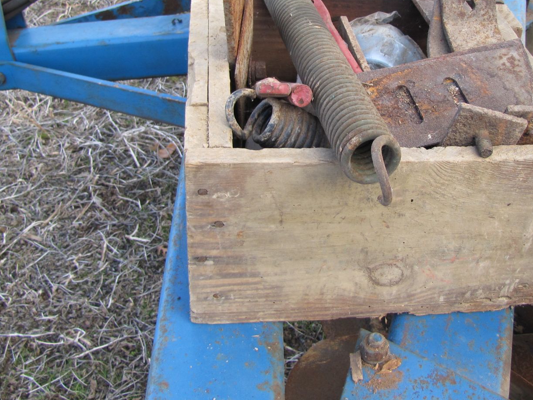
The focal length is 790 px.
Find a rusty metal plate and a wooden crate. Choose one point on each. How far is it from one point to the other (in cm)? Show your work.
Rusty metal plate: at (448, 88), depth ≈ 89.0 cm
Wooden crate: at (345, 225), depth ≈ 84.0 cm
Gap across the image ≈ 18.9 cm
Depth gap = 89.0 - 84.0 = 5.0 cm
Straight-line distance = sqrt(gap across the image^2 + depth gap^2) = sqrt(18.9^2 + 5.0^2) = 19.6 cm
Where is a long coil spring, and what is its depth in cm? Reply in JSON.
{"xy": [333, 86], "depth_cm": 78.6}
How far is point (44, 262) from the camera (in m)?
1.546
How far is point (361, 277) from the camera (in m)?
0.890
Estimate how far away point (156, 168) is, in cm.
178.1
